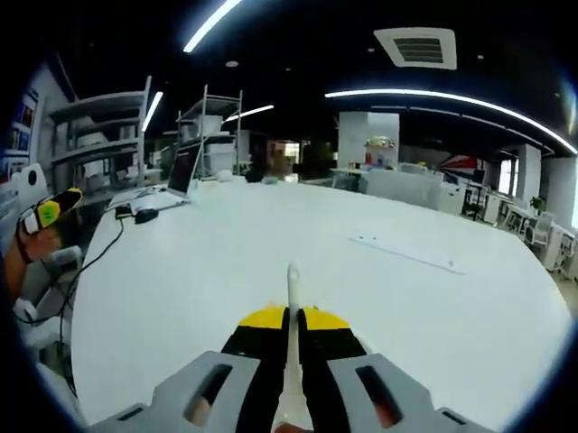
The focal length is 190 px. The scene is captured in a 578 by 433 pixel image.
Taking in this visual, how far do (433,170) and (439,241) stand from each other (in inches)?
197.75

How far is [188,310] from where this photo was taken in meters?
0.20

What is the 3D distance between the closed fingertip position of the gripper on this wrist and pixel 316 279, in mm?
168

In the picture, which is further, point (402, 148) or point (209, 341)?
point (402, 148)

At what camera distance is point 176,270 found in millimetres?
283

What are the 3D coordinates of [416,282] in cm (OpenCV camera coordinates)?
(20.9, 11.0, 26.2)

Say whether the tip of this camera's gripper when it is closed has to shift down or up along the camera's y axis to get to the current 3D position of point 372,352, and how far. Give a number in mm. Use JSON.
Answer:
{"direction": "down", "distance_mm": 88}

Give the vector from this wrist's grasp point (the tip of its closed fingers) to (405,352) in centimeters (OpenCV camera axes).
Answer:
(11.2, 9.2, 1.6)

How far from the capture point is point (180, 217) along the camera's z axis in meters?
0.54

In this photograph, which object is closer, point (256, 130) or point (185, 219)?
point (185, 219)

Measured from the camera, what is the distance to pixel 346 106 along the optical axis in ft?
14.98

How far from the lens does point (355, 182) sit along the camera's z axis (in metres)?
4.62

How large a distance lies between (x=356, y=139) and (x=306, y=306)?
5.57m

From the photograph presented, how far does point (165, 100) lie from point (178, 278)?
5.14 metres

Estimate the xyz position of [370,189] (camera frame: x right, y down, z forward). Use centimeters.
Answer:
(46.0, -17.0, 106.9)

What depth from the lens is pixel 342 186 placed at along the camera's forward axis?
159.17 inches

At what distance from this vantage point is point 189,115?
256.5 centimetres

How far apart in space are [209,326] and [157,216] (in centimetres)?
53.1

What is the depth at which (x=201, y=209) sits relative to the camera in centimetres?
63.4

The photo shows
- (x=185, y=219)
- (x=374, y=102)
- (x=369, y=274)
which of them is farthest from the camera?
(x=374, y=102)

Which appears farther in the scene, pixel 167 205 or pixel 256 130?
pixel 256 130

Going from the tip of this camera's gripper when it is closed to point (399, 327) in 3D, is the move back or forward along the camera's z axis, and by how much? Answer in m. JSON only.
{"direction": "forward", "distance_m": 0.053}

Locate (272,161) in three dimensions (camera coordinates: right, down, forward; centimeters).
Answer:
(-64.2, -172.5, 554.6)

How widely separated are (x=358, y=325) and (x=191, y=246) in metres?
0.35

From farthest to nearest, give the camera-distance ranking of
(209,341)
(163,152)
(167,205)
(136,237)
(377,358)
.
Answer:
(163,152)
(167,205)
(136,237)
(209,341)
(377,358)

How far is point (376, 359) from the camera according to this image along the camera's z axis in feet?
0.16

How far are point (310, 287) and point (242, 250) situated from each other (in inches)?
6.62
